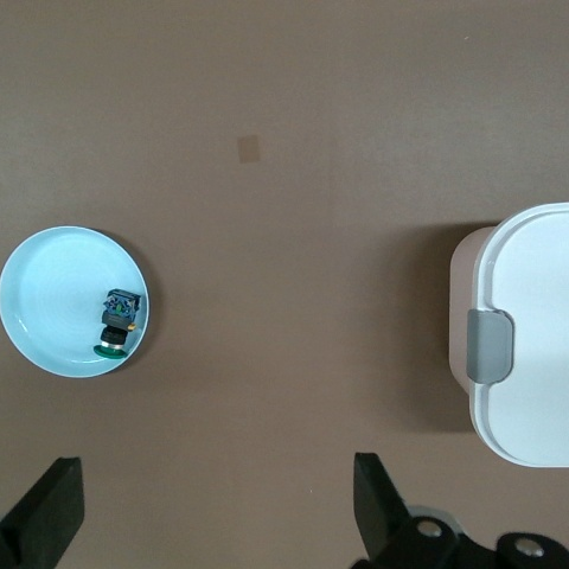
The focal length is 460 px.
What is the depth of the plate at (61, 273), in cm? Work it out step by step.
Real size ≈ 18.5 cm
Opposite edges: (72, 227), (72, 377)
Apparent size = 377 − 227 = 150 px
Distance = focal length × real size / apparent size = 460 × 18.5 / 150 = 56.7 cm
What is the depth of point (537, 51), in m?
0.49
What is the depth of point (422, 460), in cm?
57.7
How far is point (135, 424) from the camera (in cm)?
59.2
